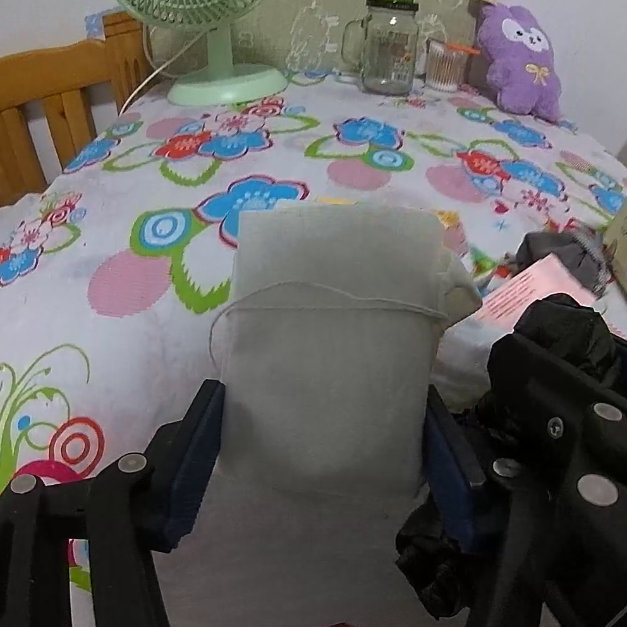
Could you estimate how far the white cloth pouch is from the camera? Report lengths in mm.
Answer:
roughly 107 millimetres
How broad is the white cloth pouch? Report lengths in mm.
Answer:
roughly 62 millimetres
